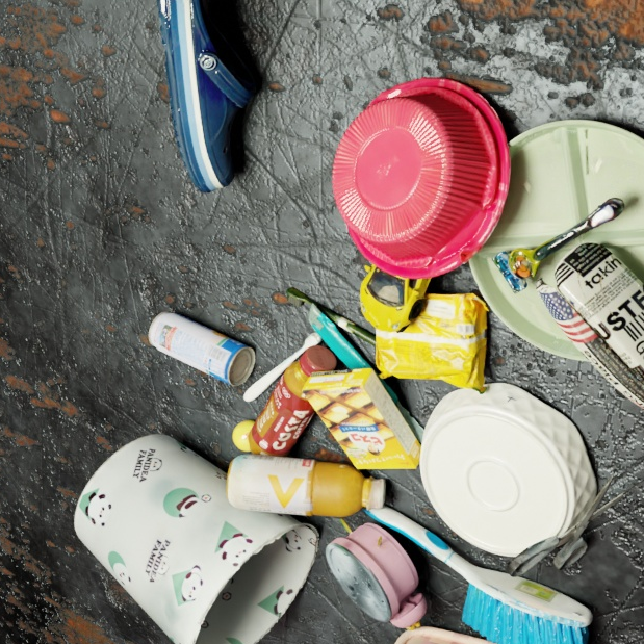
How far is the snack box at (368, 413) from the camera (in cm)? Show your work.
Edges: (329, 371), (401, 469)
Real size across the view ≈ 13.9 cm
Size in pixels = √((401 - 329)² + (469 - 371)²) = 122 px
Focal length ≈ 950 px
Depth = focal length × real size / size in pixels = 950 × 13.9 / 122 = 108.2 cm
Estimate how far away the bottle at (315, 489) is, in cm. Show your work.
Edges: (226, 480), (384, 494)
Real size across the view ≈ 19.2 cm
Size in pixels = √((384 - 226)² + (494 - 480)²) = 159 px
Depth = focal length × real size / size in pixels = 950 × 19.2 / 159 = 114.7 cm
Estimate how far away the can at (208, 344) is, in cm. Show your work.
Edges: (150, 324), (252, 371)
Real size across the view ≈ 14.2 cm
Size in pixels = √((252 - 150)² + (371 - 324)²) = 112 px
Depth = focal length × real size / size in pixels = 950 × 14.2 / 112 = 120.4 cm
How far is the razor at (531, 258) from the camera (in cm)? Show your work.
Edges: (506, 282), (618, 198)
Real size across the view ≈ 12.7 cm
Size in pixels = √((618 - 506)² + (282 - 198)²) = 140 px
Depth = focal length × real size / size in pixels = 950 × 12.7 / 140 = 86.2 cm
